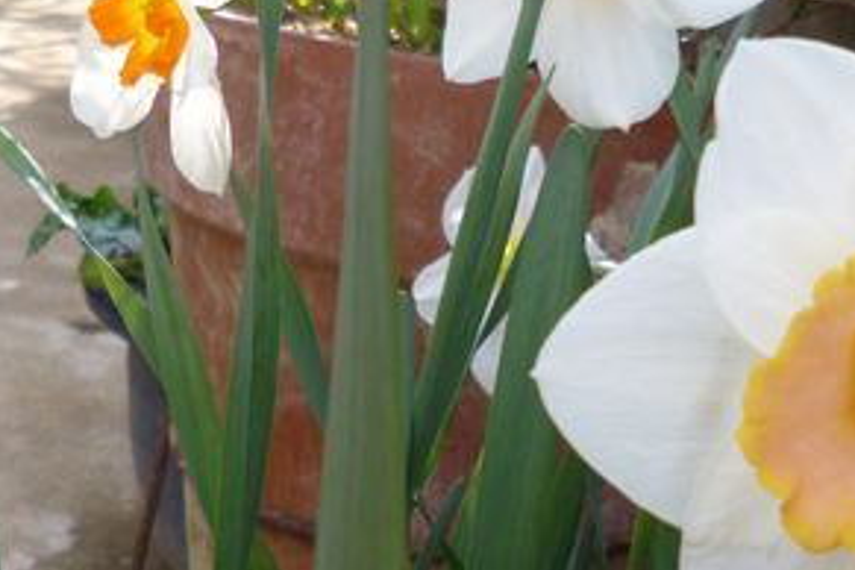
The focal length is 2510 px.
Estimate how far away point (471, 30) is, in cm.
70.3
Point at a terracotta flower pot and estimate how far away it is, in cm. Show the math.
Pixel: (318, 221)
Opposite edges: (265, 533), (412, 57)
Apparent size = sqrt((412 - 265)^2 + (533 - 57)^2) = 498 px
Real size ≈ 20.8 cm
Distance = focal length * real size / apparent size = 2510 * 20.8 / 498 = 104.8 cm
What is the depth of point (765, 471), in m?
0.500
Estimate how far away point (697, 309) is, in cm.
51.6
